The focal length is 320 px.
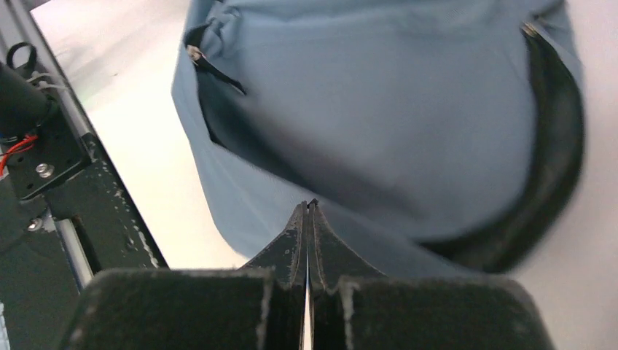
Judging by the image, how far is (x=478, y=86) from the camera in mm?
262

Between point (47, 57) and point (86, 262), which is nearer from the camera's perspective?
point (86, 262)

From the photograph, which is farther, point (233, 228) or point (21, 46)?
point (21, 46)

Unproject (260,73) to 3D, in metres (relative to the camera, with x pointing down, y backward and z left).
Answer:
(-0.098, -0.303, 0.050)

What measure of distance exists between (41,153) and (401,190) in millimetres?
352

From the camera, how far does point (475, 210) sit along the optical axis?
0.229 meters

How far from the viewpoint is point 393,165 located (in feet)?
0.822

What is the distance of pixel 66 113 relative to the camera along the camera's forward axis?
34.4 centimetres

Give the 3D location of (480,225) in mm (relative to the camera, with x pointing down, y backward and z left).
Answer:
(36, -225, -122)

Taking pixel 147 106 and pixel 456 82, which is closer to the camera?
pixel 456 82

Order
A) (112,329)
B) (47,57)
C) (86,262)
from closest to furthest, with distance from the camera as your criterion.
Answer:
(112,329) < (86,262) < (47,57)

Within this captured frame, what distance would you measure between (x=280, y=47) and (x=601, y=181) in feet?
0.962

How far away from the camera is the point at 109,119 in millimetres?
338

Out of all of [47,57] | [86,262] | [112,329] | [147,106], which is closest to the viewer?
[112,329]

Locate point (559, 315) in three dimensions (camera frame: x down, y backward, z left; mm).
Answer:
(91, -201, -160)

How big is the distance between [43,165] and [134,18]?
0.232 meters

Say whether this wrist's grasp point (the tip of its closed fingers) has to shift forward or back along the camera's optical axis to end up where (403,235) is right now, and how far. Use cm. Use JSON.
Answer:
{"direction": "forward", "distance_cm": 8.0}

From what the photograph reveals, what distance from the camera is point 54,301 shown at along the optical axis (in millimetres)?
247

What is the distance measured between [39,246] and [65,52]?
271 mm

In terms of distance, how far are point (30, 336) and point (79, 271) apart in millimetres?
52

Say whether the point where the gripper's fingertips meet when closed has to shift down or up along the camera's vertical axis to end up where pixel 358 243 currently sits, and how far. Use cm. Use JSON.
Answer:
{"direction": "down", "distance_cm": 3.0}

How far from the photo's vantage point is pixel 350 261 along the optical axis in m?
0.083

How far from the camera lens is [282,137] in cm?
27.8

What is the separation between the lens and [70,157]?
30.7cm

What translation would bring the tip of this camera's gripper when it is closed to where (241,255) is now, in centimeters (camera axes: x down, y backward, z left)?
(4.7, -9.9, 5.4)

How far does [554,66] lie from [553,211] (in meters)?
0.122

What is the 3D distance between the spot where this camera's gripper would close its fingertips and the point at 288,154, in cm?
12.9
